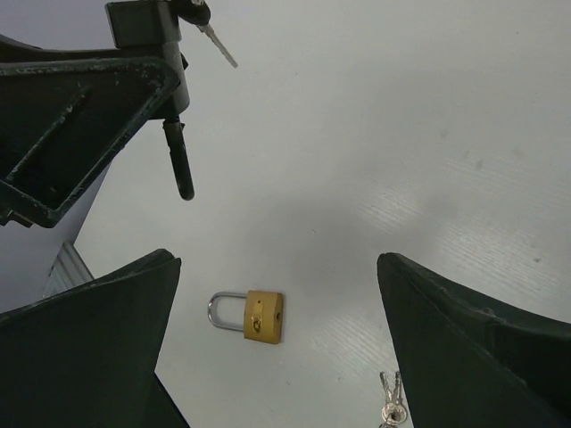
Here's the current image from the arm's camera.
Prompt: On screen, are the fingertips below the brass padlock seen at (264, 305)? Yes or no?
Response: no

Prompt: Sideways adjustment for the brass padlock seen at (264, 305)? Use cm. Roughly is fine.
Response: left 2 centimetres

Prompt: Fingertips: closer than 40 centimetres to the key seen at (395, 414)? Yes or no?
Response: yes

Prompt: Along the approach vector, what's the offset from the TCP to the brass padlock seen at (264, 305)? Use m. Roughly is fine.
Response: 0.10 metres

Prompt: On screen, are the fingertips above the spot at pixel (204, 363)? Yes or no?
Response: yes

